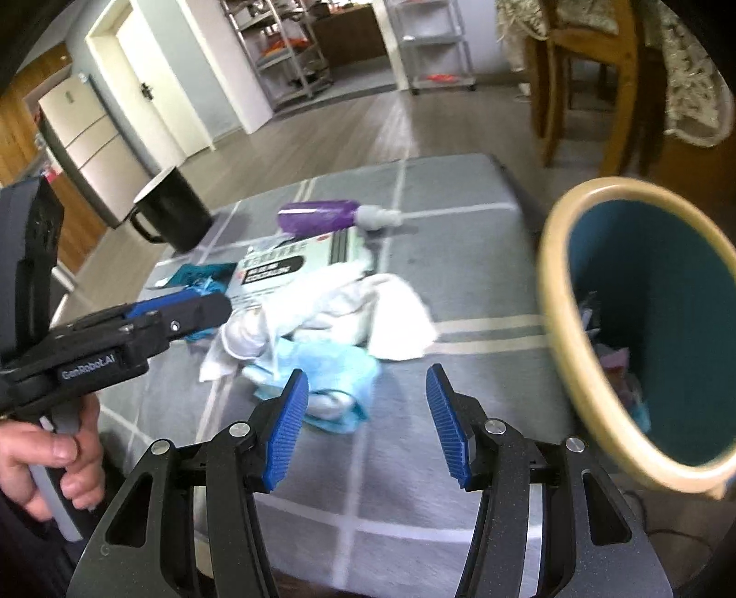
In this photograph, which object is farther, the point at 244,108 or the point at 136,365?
the point at 244,108

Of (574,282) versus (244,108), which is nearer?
(574,282)

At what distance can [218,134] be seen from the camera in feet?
5.58

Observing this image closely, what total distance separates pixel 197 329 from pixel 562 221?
0.775ft

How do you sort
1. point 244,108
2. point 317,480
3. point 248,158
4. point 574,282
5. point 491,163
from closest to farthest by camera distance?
point 317,480 < point 574,282 < point 491,163 < point 248,158 < point 244,108

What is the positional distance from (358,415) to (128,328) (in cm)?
12.4

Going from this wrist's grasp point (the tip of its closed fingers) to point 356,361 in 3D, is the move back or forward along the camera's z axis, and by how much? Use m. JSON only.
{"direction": "forward", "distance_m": 0.031}

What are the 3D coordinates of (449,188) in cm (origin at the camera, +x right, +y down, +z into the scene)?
(7.8, -11.4, 25.6)

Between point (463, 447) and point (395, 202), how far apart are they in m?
0.24

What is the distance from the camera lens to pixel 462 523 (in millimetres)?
108

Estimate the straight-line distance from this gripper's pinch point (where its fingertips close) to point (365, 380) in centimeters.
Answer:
2.7

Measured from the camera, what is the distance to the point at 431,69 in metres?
1.14

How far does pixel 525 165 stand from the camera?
62.1cm

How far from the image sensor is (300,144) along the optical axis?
3.681 feet

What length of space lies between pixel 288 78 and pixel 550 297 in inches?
112.22

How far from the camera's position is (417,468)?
0.438 ft

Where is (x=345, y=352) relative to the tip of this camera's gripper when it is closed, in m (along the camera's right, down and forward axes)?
(-0.015, -0.008, 0.036)

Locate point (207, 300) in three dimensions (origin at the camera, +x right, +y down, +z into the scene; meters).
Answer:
(-0.087, -0.002, 0.135)

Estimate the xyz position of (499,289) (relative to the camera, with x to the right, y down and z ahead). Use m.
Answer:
(0.089, -0.010, 0.179)

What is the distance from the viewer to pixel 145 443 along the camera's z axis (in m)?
0.18

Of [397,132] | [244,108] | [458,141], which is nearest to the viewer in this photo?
[458,141]

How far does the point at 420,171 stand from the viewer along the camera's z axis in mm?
287

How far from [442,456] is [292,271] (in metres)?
0.17

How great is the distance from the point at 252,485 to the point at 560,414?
0.15 metres

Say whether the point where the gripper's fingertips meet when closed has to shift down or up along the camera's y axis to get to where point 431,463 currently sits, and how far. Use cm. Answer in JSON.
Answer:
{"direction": "down", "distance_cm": 4.9}

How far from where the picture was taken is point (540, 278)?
0.490 feet

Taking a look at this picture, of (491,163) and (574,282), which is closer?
(574,282)
